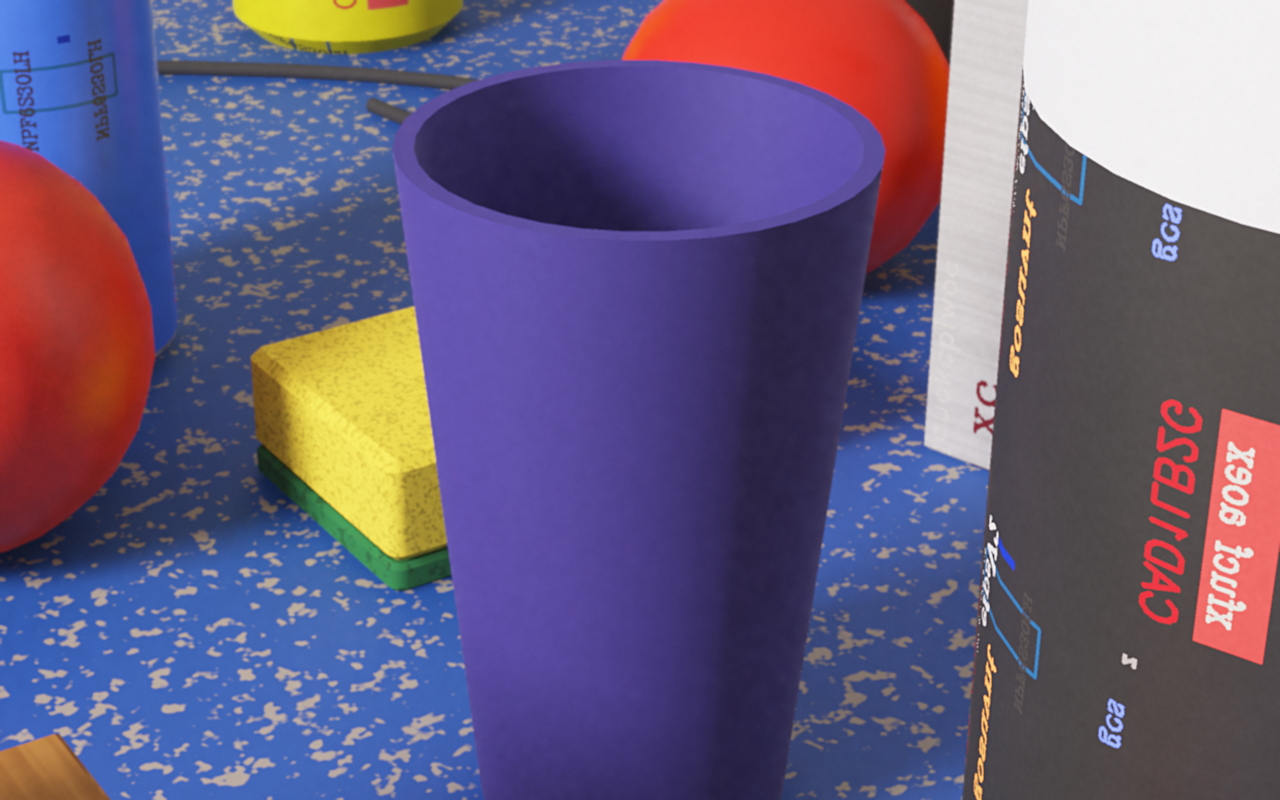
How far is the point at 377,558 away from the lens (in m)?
0.47

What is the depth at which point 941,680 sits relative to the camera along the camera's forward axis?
1.462 ft

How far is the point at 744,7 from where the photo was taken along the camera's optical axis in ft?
1.82

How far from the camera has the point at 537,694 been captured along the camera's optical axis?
15.09 inches

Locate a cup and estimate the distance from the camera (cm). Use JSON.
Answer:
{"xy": [635, 408], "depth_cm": 35.1}

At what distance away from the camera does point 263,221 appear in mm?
622

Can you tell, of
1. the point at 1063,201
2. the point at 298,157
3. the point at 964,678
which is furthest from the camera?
the point at 298,157

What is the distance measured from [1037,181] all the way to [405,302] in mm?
337

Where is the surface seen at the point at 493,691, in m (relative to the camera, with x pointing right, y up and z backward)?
(-0.022, -0.044, -0.391)

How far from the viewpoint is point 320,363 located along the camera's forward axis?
49.2 centimetres

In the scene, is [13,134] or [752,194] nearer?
[752,194]

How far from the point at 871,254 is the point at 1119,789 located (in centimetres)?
30.9

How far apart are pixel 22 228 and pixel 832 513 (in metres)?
0.16

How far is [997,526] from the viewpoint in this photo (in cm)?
28.1

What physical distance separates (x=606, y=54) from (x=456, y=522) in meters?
0.37

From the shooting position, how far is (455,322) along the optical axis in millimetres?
357

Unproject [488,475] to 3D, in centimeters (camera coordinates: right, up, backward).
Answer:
(-2.2, -1.1, -36.7)

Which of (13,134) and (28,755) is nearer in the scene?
(28,755)
